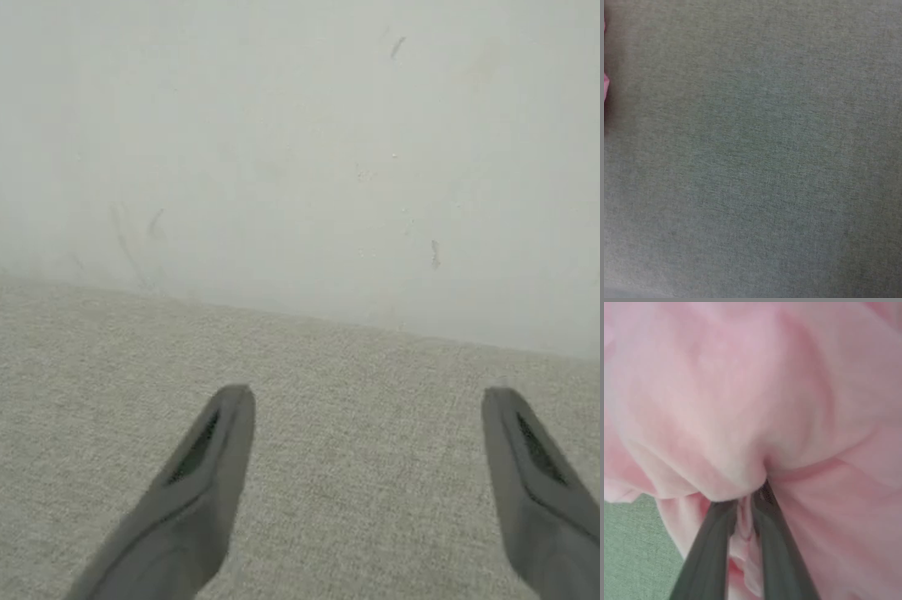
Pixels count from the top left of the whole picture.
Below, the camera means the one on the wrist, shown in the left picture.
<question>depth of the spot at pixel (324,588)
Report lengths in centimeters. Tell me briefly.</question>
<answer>The range from the camera to the spot at pixel (324,588) is 15.4 centimeters.</answer>
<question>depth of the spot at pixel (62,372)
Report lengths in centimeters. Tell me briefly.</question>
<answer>The range from the camera to the spot at pixel (62,372) is 26.8 centimeters.</answer>
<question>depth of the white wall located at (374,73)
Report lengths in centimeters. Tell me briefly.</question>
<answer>The range from the camera to the white wall located at (374,73) is 37.1 centimeters.</answer>
